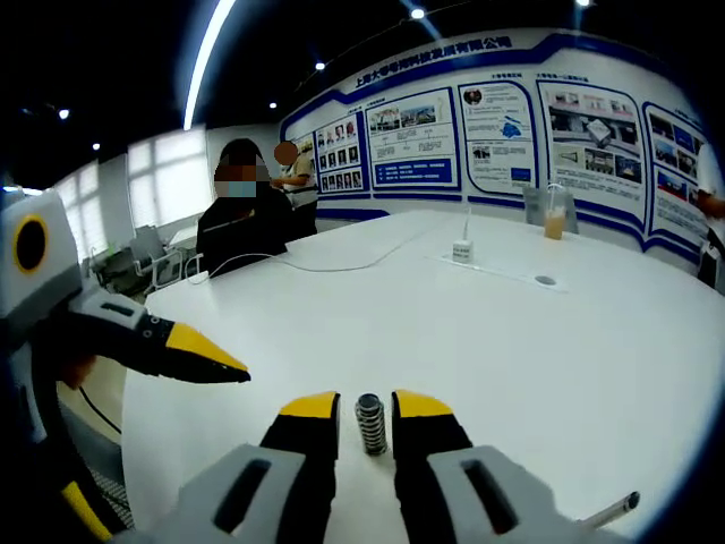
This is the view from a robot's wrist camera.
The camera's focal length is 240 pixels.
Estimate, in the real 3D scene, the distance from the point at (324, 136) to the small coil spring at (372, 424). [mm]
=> 3814 millimetres
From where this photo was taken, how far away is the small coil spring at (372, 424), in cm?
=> 11.2 centimetres
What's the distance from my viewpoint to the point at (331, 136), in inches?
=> 118.6 inches
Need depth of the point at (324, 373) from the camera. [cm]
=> 21.0 centimetres
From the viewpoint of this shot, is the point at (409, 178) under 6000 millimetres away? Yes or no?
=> Yes
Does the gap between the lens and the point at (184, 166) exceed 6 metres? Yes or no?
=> No
